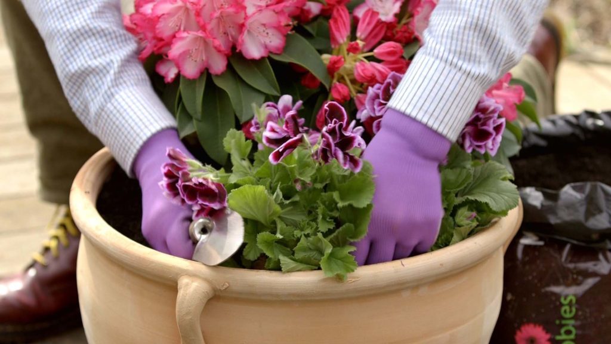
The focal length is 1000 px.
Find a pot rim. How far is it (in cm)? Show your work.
Location: (274, 279)
Endpoints: (82, 237), (503, 249)
Span in pixels = √((503 - 82)² + (249 - 237)²) = 421 px
Physical span ≈ 46.3 cm
Distance = focal length × physical span / span in pixels = 1000 × 46.3 / 421 = 110.0 cm
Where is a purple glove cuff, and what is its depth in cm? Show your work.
Location: (415, 136)
Endpoints: (383, 116), (447, 154)
Span in pixels = √((447 - 383)² + (154 - 116)²) = 74 px
Physical span ≈ 8.5 cm
Distance = focal length × physical span / span in pixels = 1000 × 8.5 / 74 = 114.9 cm
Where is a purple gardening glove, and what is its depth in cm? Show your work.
Location: (403, 189)
Endpoints: (393, 259), (412, 118)
Span in pixels = √((412 - 393)² + (259 - 118)²) = 142 px
Physical span ≈ 16.2 cm
Distance = focal length × physical span / span in pixels = 1000 × 16.2 / 142 = 114.1 cm
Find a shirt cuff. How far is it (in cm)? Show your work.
Location: (437, 94)
Endpoints: (403, 78), (472, 111)
Span in pixels = √((472 - 403)² + (111 - 78)²) = 76 px
Physical span ≈ 9.0 cm
Distance = focal length × physical span / span in pixels = 1000 × 9.0 / 76 = 118.4 cm
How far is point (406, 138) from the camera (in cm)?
116.2
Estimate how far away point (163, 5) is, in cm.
123.5
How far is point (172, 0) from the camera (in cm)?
123.4
